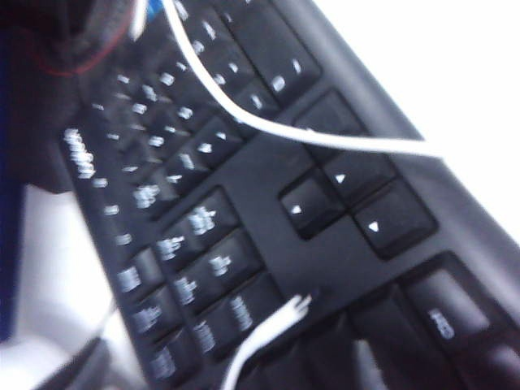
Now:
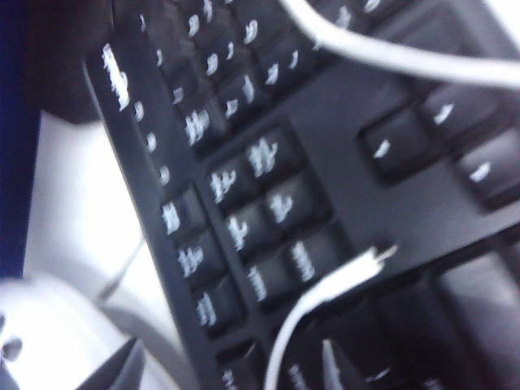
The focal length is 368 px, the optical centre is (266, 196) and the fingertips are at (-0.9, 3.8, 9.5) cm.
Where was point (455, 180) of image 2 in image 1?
[356, 233]
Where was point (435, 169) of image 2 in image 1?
[339, 223]
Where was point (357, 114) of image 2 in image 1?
[275, 180]
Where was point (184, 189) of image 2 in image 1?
[142, 251]
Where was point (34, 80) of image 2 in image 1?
[18, 157]
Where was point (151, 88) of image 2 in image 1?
[111, 164]
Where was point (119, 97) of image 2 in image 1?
[86, 172]
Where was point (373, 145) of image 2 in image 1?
[288, 206]
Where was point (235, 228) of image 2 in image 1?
[185, 283]
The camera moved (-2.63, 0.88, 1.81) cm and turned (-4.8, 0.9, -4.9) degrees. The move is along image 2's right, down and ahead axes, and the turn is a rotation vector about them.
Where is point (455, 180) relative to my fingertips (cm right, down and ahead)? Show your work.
Same point in image 1: (356, 233)
Lens distortion: small
Corrected for the turn = (356, 233) rotated by (4.8, -0.9, 4.9) degrees = (347, 209)
Shift in x = 347 − 455 = -108 px
Pixels from centre = 347 − 266 = 81 px
Depth = (focal length × move right − pixels from centre × move ahead) ÷ shift = (368 × (-2.63) − 81 × 1.81) ÷ (-108) = (-967.84 − 146.61) ÷ (-108) = -1114.45 ÷ (-108) = 10.3 cm
Right of the camera = (x − centre x) × depth ÷ focal length = (455 − 266) × 10.3 ÷ 368 = 5.3 cm
Down from the camera = (y − centre y) × depth ÷ focal length = (180 − 196) × 10.3 ÷ 368 = -0.4 cm
From the fingertips = (right, down, depth) − fingertips = (5.3, -0.4, 10.3) − (-0.9, 3.8, 9.5) = (6.2, -4.2, 0.8) cm
Would closing now pinch that exact spot? no
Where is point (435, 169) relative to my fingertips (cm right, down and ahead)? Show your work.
Same point in image 1: (339, 223)
Lens distortion: small
Corrected for the turn = (339, 223) rotated by (4.8, -0.9, 4.9) degrees = (332, 198)
Shift in x = 332 − 435 = -103 px
Pixels from centre = 332 − 266 = 66 px
Depth = (focal length × move right − pixels from centre × move ahead) ÷ shift = (368 × (-2.63) − 66 × 1.81) ÷ (-103) = (-967.84 − 119.46) ÷ (-103) = -1087.3 ÷ (-103) = 10.6 cm
Right of the camera = (x − centre x) × depth ÷ focal length = (435 − 266) × 10.6 ÷ 368 = 4.9 cm
Down from the camera = (y − centre y) × depth ÷ focal length = (169 − 196) × 10.6 ÷ 368 = -0.8 cm
From the fingertips = (right, down, depth) − fingertips = (4.9, -0.8, 10.6) − (-0.9, 3.8, 9.5) = (5.8, -4.6, 1.1) cm
Would closing now pinch that exact spot? no
